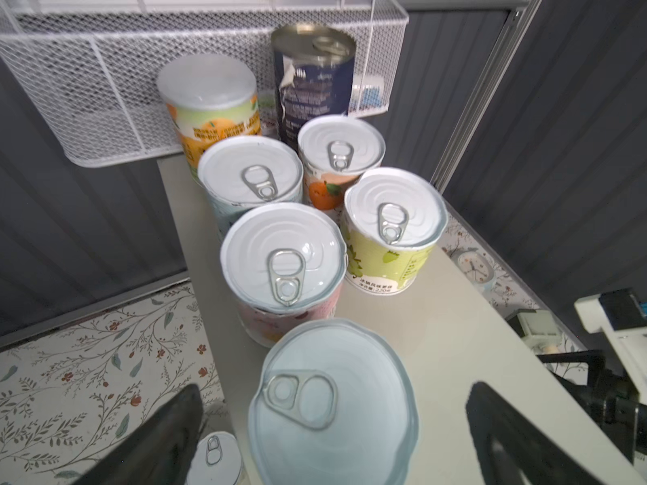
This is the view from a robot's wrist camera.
the pink can located at (282, 268) minus point (295, 406) depth = 4.1 cm
nearer item, point (495, 292) vs point (248, 300) = Point (248, 300)
point (577, 420) z-depth = 17.7 cm
depth diff point (557, 218) - point (540, 408) = 41.7 cm
lens-to-point (495, 198) distance = 72.3 cm
true distance the pink can located at (282, 268) to point (495, 292) = 66.3 cm
line length point (540, 408) to point (557, 218) = 58.7 cm
